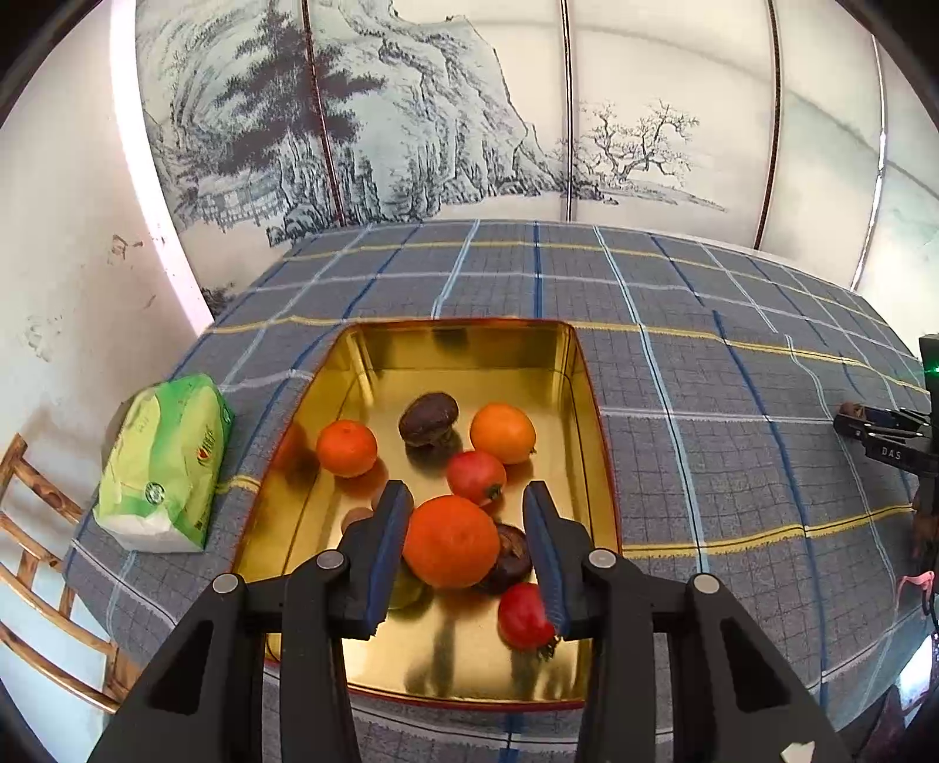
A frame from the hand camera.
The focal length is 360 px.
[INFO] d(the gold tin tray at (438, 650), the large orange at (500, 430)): 12.7 cm
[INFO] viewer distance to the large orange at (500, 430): 20.7 cm
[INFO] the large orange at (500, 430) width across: 4.0 cm
